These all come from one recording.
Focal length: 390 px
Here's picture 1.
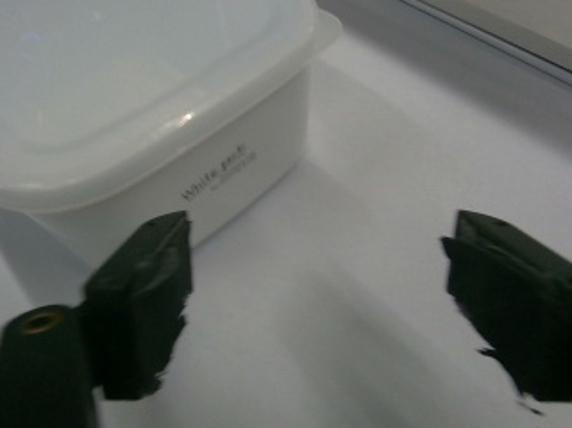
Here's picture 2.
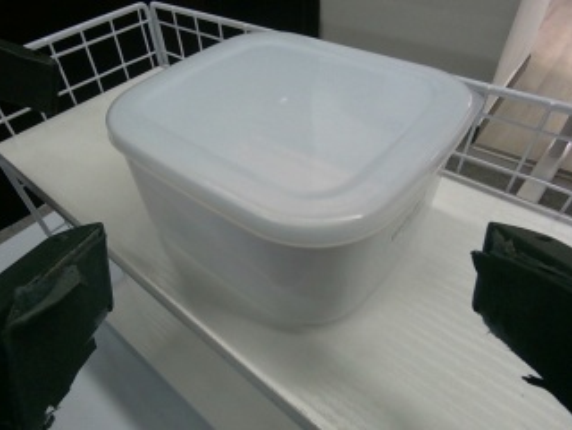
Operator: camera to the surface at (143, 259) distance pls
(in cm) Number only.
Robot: 18.0
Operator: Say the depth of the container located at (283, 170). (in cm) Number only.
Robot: 12.7
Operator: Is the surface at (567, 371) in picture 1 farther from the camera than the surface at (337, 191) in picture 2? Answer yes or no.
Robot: no
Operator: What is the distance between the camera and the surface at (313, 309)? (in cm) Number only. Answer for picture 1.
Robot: 13.9
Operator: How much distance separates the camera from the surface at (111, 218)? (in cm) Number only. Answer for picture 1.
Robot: 11.4
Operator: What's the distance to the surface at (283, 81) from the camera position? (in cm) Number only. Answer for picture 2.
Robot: 16.9
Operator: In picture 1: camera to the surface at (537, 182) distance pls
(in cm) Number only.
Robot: 16.1
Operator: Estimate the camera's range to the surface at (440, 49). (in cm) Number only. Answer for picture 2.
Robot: 145.8
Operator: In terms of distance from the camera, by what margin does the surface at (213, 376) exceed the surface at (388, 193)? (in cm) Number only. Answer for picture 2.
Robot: 20.8
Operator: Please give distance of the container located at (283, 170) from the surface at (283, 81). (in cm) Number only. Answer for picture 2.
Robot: 6.0
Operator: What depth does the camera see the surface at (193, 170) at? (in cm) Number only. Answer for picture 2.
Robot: 12.6
